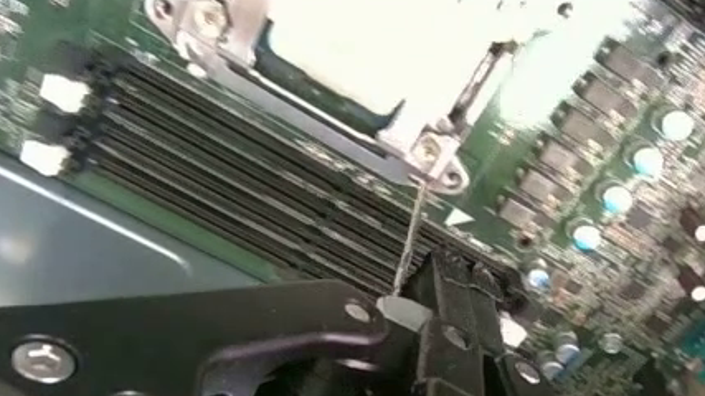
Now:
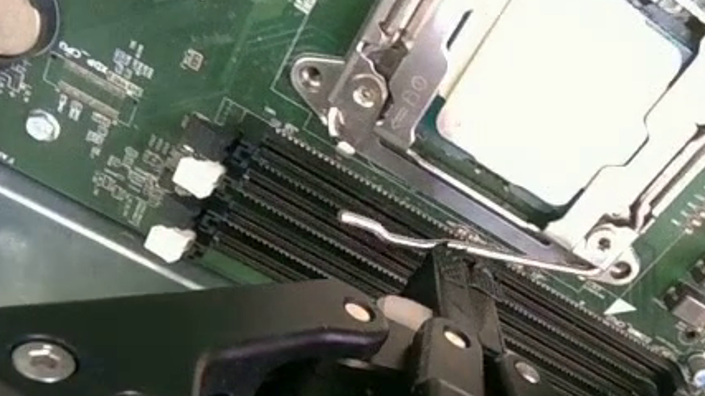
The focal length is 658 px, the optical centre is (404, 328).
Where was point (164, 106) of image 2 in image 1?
[38, 40]
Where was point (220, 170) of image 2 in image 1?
[86, 89]
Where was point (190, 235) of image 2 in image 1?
[64, 152]
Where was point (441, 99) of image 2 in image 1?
[271, 21]
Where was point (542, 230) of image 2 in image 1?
[375, 140]
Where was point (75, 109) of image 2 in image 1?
out of view
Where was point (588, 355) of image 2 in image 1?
hidden
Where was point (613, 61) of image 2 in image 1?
out of view
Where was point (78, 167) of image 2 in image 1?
out of view
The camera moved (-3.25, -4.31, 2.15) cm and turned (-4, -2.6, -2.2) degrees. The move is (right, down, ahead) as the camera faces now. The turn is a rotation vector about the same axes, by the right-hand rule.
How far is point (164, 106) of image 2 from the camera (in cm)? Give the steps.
Same point in image 1: (38, 40)
Lens distortion: small
Corrected for the turn = (38, 40) rotated by (4, 2.6, 2.2) degrees = (77, -22)
Shift in y = -22 - 106 = -128 px
Pixels from centre = -22 - 328 = -350 px
Depth = (focal length * move down - pixels from centre * move ahead) / shift = (658 * (-4.31) - (-350) * 2.15) / (-128) = (-2835.98 - (-752.5)) / (-128) = -2083.48 / (-128) = 16.3 cm
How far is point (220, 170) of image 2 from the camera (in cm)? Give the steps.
Same point in image 1: (86, 89)
Lens distortion: small
Corrected for the turn = (86, 89) rotated by (4, 2.6, 2.2) degrees = (124, 29)
Shift in y = 29 - 170 = -141 px
Pixels from centre = 29 - 328 = -299 px
Depth = (focal length * move down - pixels from centre * move ahead) / shift = (658 * (-4.31) - (-299) * 2.15) / (-141) = (-2835.98 - (-642.85)) / (-141) = -2193.13 / (-141) = 15.6 cm
